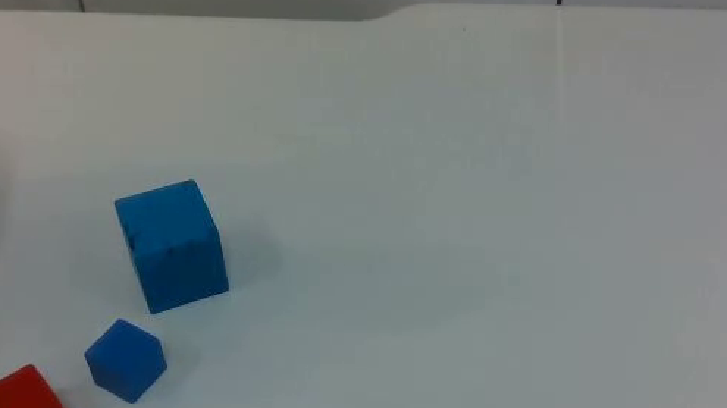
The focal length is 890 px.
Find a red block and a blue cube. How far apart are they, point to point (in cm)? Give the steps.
Red block: at (21, 398), depth: about 45.4 cm
Blue cube: at (171, 235), depth: about 49.4 cm
Offset across the image: about 11.1 cm
Depth offset = 49.4 - 45.4 = 4.0 cm
Total distance = sqrt(offset across the image^2 + depth offset^2) = sqrt(11.1^2 + 4.0^2) = 11.8 cm
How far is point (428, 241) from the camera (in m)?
0.553
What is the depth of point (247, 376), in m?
0.491
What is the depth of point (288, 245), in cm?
55.6
